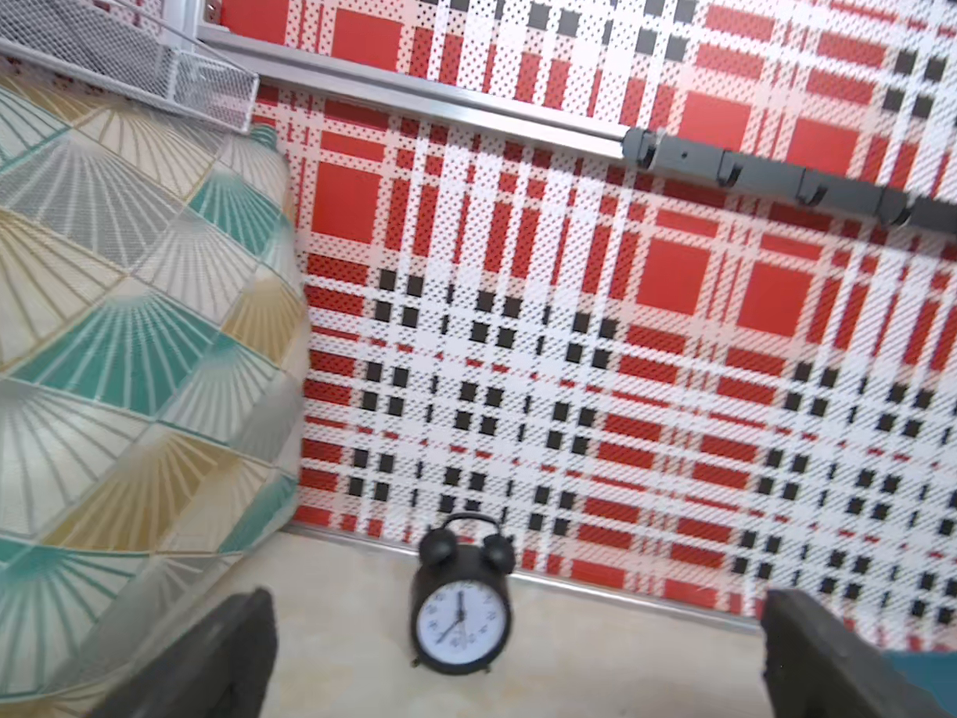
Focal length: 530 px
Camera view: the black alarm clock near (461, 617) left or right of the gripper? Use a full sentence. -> The black alarm clock near (461, 617) is positioned to the gripper's left.
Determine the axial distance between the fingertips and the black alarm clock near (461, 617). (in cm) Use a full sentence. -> Counting only the direction the gripper points, the black alarm clock near (461, 617) is ahead of the jaw tips by 22.6 cm.
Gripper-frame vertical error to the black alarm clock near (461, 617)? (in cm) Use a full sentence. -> The gripper's vertical error to the black alarm clock near (461, 617), expressed in its own frame, is 31.7 cm down.
